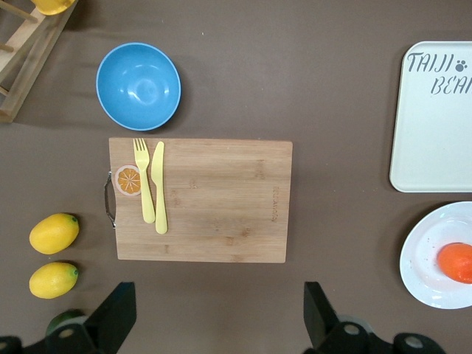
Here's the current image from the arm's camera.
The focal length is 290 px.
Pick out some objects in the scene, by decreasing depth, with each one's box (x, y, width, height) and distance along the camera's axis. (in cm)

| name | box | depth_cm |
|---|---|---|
| white plate | [400, 201, 72, 108] | 56.7 |
| wooden cutting board | [109, 138, 184, 125] | 53.3 |
| orange egg-shaped object | [437, 243, 35, 41] | 52.7 |
| white plate | [390, 41, 82, 151] | 52.2 |
| orange slice | [115, 165, 26, 31] | 51.9 |
| yellow lemon | [29, 262, 49, 37] | 51.6 |
| yellow knife | [151, 142, 16, 93] | 51.4 |
| yellow fork | [133, 138, 23, 85] | 50.8 |
| yellow lemon | [30, 213, 49, 41] | 50.0 |
| blue bowl | [96, 43, 85, 88] | 48.6 |
| wooden rack | [0, 0, 77, 122] | 44.0 |

